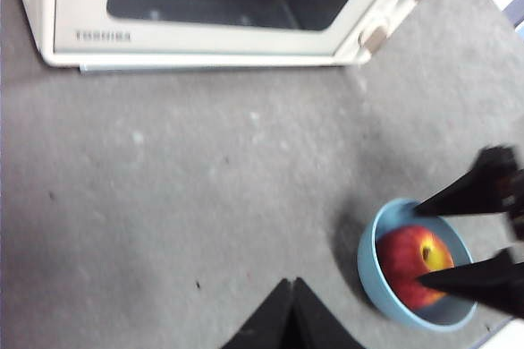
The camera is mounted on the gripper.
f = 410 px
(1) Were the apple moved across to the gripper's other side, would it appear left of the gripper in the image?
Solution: yes
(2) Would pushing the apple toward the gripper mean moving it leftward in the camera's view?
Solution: yes
